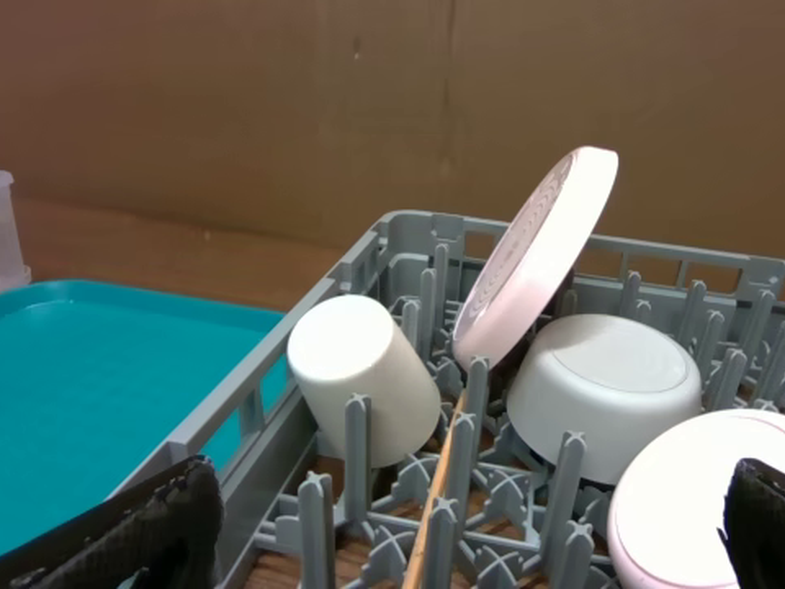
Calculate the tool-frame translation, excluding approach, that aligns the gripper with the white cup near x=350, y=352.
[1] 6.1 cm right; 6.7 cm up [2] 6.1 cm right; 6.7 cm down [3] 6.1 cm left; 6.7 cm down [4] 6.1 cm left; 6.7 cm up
3
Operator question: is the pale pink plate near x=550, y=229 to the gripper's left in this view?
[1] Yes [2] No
2
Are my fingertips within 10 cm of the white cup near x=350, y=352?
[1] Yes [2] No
2
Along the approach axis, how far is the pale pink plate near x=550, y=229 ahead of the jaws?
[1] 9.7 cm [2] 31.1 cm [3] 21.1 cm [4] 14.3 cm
3
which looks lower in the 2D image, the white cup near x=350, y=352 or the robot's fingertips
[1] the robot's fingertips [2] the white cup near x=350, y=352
1
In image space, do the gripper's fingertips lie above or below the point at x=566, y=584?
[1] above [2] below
1
